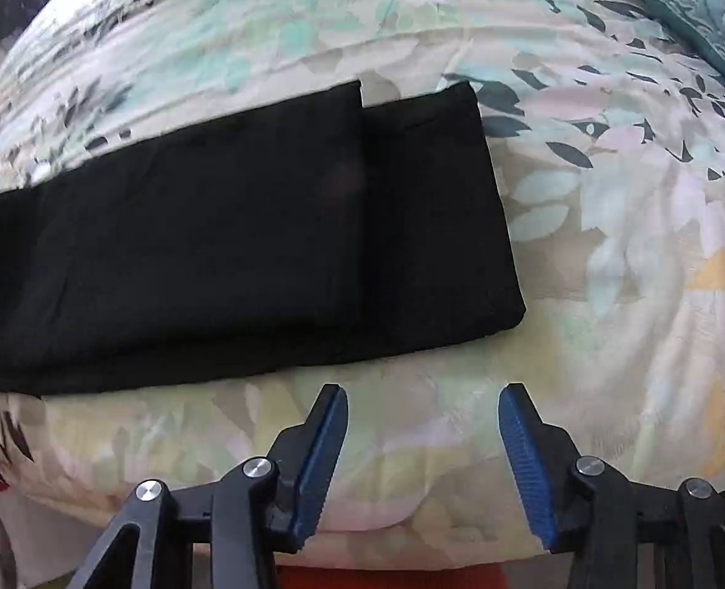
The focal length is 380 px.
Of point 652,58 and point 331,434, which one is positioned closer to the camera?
point 331,434

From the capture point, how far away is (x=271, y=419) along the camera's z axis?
0.158 meters

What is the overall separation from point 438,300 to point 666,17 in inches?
13.06

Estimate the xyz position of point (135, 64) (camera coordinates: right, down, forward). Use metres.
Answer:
(-0.267, -0.251, 0.316)

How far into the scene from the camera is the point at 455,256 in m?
0.150

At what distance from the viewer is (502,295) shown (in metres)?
0.142

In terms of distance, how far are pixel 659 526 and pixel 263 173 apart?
201 mm

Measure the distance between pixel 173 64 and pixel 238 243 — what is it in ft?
0.867

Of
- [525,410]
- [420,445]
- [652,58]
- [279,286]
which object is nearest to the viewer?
[525,410]

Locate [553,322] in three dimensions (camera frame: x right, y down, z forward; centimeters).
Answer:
(7.8, 1.2, 14.3)

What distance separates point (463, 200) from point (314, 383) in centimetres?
10.0

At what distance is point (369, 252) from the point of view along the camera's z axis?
0.525ft

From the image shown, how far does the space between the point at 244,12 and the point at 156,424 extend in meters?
0.369

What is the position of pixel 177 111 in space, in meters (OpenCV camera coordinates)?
(-0.151, -0.141, 0.253)

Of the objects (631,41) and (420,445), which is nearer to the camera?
(420,445)

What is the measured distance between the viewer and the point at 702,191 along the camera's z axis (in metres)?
0.142

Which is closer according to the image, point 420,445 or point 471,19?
point 420,445

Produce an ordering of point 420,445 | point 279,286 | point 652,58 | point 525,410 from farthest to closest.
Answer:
point 652,58, point 279,286, point 420,445, point 525,410

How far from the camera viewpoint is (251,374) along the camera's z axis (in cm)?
16.5

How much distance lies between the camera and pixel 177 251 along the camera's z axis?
0.578ft

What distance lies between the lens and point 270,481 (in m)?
0.074

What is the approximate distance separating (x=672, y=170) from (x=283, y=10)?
338mm

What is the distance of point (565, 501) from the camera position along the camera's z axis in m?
0.062
